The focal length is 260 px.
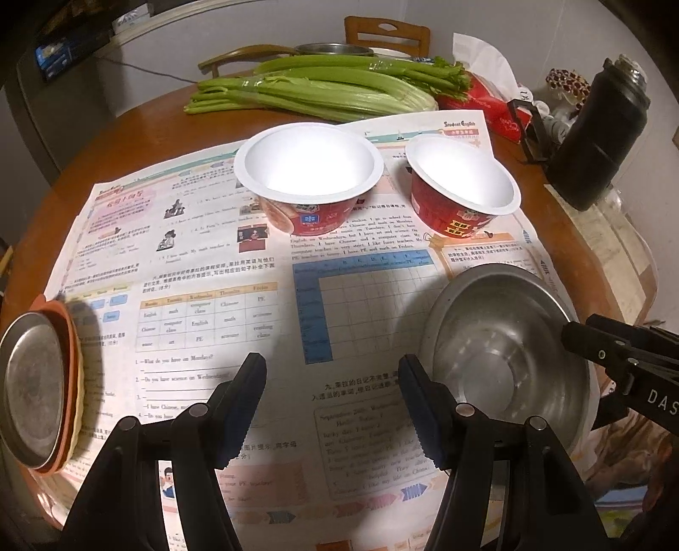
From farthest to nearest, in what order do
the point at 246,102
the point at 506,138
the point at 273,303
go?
the point at 506,138 → the point at 246,102 → the point at 273,303

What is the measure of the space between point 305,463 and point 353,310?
0.102 metres

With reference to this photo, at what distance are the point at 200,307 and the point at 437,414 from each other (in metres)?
0.160

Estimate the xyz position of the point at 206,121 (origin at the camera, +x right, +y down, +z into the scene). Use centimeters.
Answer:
(-19.8, -26.1, 30.6)

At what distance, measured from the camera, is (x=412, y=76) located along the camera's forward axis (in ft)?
0.892

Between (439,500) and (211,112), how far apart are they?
546 mm

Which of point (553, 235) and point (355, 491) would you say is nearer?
point (355, 491)

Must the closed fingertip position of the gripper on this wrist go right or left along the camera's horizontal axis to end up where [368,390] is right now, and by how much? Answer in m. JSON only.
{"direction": "right", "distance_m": 0.020}

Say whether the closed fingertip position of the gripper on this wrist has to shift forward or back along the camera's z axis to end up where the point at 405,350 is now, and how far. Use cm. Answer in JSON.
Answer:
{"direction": "forward", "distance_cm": 2.9}

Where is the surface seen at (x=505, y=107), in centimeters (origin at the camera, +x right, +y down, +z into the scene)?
(28.2, -30.3, 28.3)

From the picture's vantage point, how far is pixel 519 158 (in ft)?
1.009

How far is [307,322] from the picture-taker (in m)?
0.165

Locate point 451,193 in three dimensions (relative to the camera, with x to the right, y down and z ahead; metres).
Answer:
(0.082, -0.068, 0.162)

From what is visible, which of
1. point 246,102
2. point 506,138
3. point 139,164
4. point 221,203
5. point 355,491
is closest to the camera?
point 355,491

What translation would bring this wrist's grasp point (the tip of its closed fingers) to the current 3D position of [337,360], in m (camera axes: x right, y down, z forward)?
(0.001, 0.008, 0.025)

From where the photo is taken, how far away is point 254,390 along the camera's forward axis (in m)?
0.098

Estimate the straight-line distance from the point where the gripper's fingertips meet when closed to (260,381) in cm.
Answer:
4.1

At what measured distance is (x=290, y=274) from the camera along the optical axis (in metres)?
0.182

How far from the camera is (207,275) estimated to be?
0.585 ft

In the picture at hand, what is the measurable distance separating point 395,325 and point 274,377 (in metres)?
0.084

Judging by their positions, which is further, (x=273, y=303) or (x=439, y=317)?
(x=273, y=303)

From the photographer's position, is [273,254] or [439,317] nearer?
[439,317]

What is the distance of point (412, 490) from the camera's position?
4.69 inches

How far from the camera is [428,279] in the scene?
0.610ft

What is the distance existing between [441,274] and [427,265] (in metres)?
0.013

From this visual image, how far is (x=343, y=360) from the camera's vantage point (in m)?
0.156

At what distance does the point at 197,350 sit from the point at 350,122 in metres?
0.289
